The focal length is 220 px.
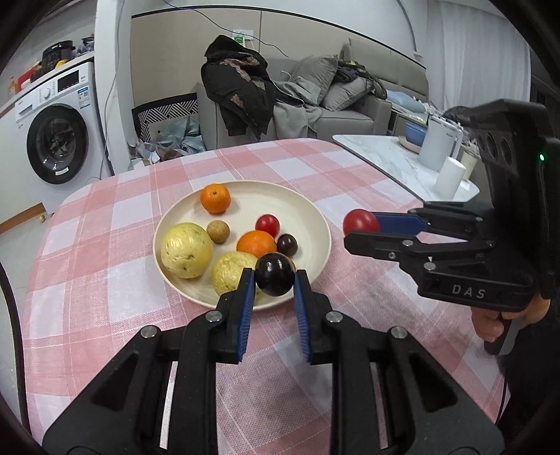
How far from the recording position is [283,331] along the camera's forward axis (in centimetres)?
20.1

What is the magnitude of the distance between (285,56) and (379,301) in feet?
7.24

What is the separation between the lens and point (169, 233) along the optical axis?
0.21m

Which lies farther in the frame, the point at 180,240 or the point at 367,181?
the point at 367,181

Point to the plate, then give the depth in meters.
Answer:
(317,224), 0.296 meters

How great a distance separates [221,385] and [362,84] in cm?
201.2

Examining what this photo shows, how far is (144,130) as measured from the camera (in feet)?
5.14

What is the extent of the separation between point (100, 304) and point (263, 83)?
132.9 cm

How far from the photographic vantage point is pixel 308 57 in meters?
1.45

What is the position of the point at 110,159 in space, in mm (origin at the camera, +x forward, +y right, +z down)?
(1135, -1143, -420)

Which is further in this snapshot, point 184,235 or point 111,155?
point 111,155

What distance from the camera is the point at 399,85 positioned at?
91.76 inches

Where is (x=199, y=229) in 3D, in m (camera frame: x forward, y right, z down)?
(0.226, -0.082, 0.011)

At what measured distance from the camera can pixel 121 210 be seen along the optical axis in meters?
0.33

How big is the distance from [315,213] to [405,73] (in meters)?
3.53

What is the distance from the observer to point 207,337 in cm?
6.6

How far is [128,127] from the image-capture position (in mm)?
1225

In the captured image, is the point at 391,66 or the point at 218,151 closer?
the point at 218,151

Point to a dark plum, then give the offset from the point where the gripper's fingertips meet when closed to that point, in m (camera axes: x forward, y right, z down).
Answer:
(275,278), offset (-0.007, 0.001, 0.000)
